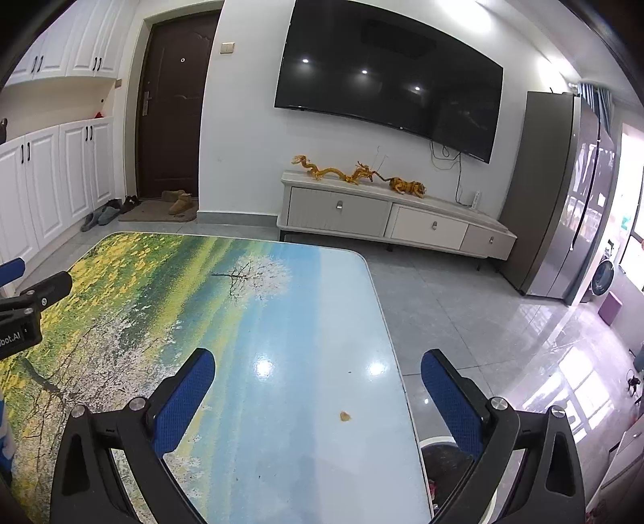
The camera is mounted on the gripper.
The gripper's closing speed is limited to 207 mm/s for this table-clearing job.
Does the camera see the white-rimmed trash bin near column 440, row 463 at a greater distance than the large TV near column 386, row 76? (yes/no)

No.

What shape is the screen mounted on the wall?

Rectangular

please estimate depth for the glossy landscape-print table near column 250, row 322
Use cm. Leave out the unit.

28.6

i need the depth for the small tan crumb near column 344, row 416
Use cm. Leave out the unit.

20.4

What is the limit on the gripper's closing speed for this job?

The gripper's closing speed is limited to 207 mm/s.

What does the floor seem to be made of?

Glossy grey tiles

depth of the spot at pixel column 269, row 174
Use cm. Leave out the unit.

146.1

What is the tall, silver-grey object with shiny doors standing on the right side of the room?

It is a refrigerator.

